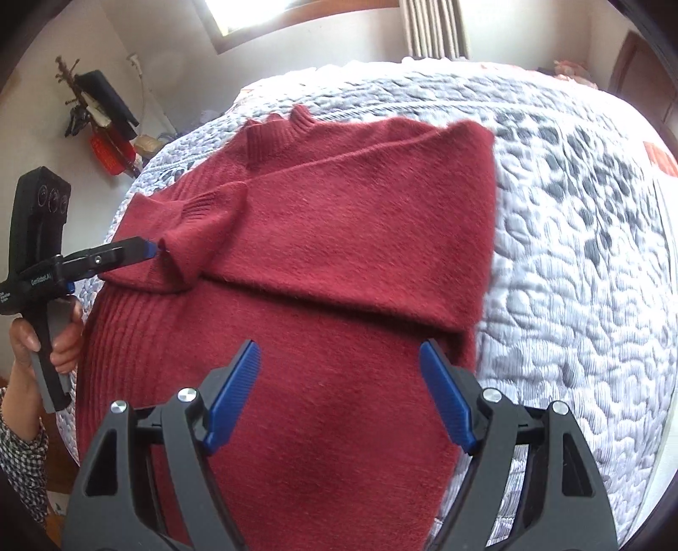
| the point at [257, 232] camera distance | 24 centimetres |
| the point at [529, 114] distance from the dark red knit sweater at pixel [339, 221] | 24 centimetres |
| the cuff at pixel [191, 237] / the point at [287, 394] distance | 17 centimetres |
| the cuff at pixel [191, 237] depth beyond the point at [445, 215] | 5 centimetres |
| the point at [287, 394] distance from viewpoint | 16 centimetres |
